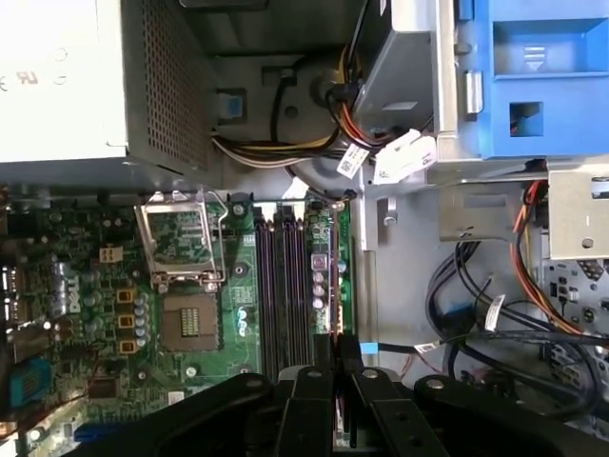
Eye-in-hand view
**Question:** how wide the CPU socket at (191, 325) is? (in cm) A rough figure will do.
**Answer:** I'd say 4 centimeters.

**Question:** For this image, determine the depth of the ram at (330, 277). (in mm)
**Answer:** Depth: 260 millimeters.

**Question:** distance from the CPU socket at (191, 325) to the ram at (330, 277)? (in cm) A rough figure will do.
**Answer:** approx 11 centimeters

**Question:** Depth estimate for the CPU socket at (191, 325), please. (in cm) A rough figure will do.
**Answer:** The depth is 27 centimeters.

